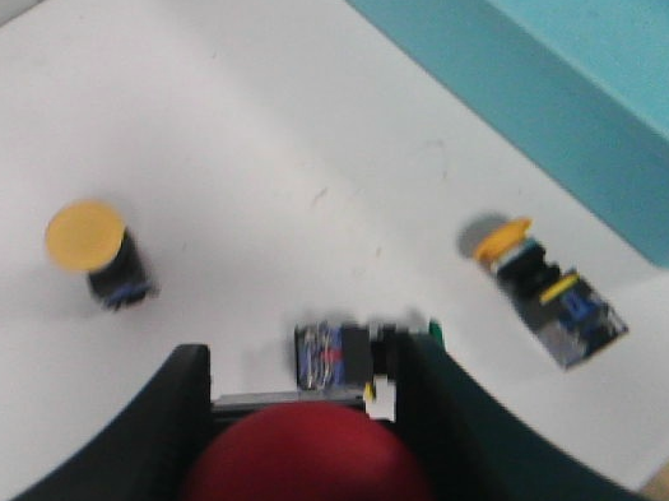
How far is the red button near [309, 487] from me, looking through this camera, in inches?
3.2in, roughly.
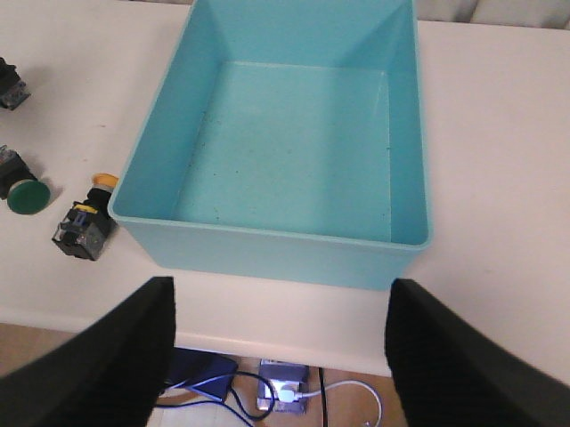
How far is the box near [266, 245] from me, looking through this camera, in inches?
13.0in, roughly.
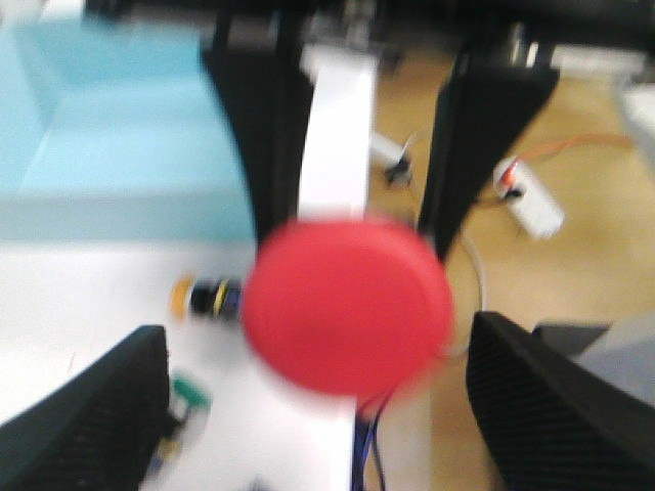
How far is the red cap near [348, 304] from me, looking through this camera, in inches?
3.3in, roughly.
